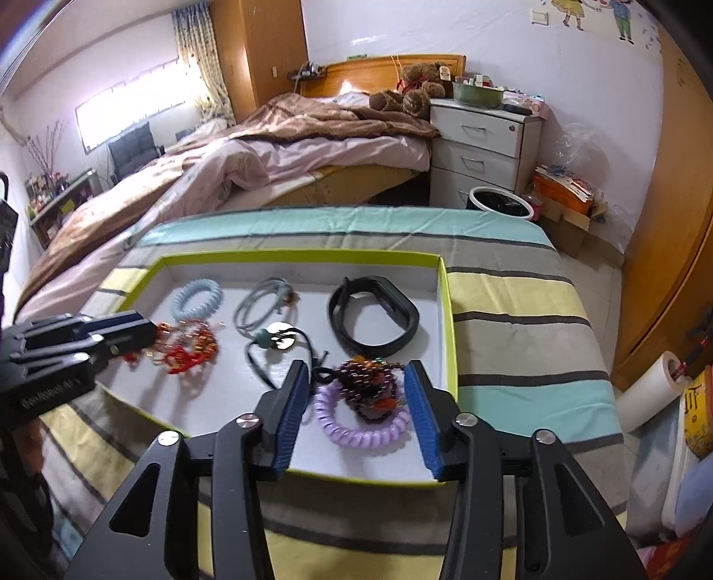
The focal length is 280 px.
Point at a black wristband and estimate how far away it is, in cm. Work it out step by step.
Pixel: (402, 311)
Opposite edges: (341, 345), (398, 289)
Size in pixels = sqrt((398 - 341)^2 + (345 - 289)^2) = 80 px
Actual size: about 5.5 cm
Distance = focal length * actual size / size in pixels = 280 * 5.5 / 80 = 19.2 cm
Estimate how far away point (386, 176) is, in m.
0.96
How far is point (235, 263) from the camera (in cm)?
23.0
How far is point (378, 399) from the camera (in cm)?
13.9
